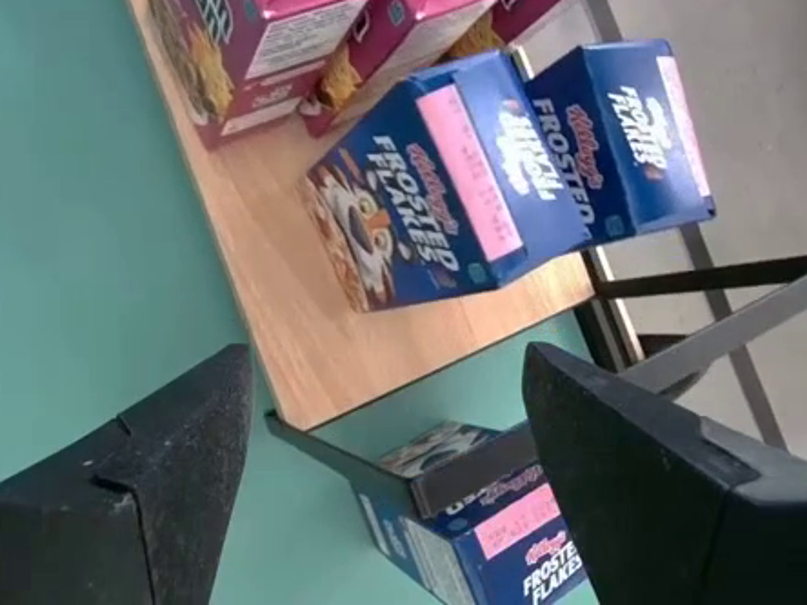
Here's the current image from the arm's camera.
(1) relative to the blue cereal box seen at (442,206), is the pink cereal box seen at (493,31) down or up in the photo
Solution: Up
(2) If the gripper stays perfectly still, does the pink cereal box seen at (493,31) have to move to the right to line up with it? True or false?
Solution: False
(3) How should the gripper move sideways to line up with the blue cereal box seen at (442,206): to the left or to the right?
Solution: Right
